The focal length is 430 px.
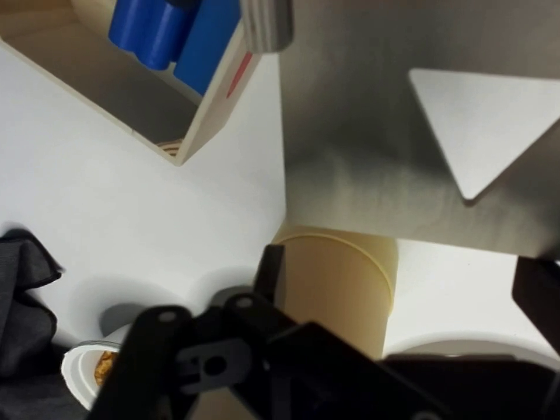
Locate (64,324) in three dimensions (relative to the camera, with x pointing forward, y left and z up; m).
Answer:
(0.515, 0.245, -0.131)

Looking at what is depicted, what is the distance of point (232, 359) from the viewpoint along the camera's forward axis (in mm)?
117

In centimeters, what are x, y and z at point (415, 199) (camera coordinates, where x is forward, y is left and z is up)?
(13.7, -4.4, 0.3)

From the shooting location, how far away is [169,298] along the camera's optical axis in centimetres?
43.1

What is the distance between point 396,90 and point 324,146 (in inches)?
1.12

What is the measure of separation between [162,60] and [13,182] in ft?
0.764

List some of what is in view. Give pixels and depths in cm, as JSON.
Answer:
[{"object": "lid", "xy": [360, 128], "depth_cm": 12.7}]

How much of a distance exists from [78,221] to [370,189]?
0.342 metres

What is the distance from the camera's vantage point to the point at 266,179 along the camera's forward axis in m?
0.320

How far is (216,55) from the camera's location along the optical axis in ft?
0.802

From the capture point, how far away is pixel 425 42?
0.107 m

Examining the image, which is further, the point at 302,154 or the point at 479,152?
the point at 479,152

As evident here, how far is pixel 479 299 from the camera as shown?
31.8 cm

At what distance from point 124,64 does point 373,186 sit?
0.711ft

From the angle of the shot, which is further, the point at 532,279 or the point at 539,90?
the point at 539,90

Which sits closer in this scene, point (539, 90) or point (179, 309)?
point (179, 309)

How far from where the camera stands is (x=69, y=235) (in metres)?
0.423

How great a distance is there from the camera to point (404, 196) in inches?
5.42
